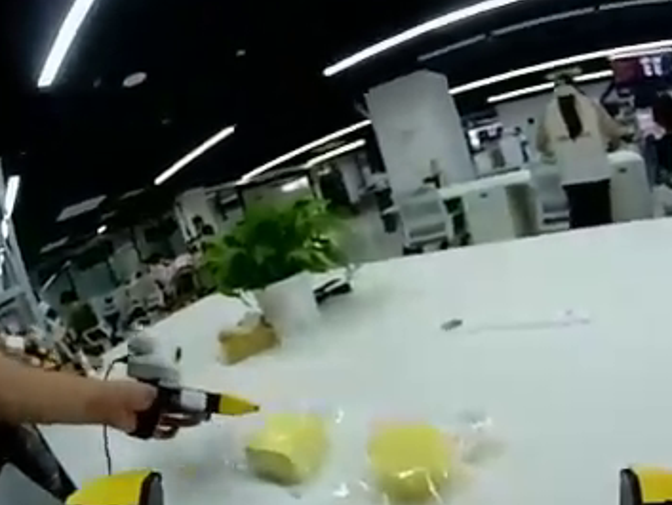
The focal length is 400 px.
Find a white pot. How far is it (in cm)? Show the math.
Position in the image: (286, 302)
Edges: (265, 316), (313, 297)
Apparent span = sqrt((313 - 265)^2 + (316 - 297)^2) = 52 px
Physical span: about 12.5 cm
Distance from the camera = focal length * physical span / apparent span = 400 * 12.5 / 52 = 96.2 cm
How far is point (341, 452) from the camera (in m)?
0.448
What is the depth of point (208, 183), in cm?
504.3
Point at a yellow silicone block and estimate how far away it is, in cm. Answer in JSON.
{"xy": [286, 450], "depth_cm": 41.1}
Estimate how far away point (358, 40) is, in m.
3.772
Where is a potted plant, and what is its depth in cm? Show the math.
Position in the image: (265, 260)
Edges: (253, 296), (315, 202)
Apparent span = sqrt((315 - 253)^2 + (296 - 202)^2) = 113 px
Physical span: about 27.2 cm
Distance from the camera = focal length * physical span / apparent span = 400 * 27.2 / 113 = 96.3 cm
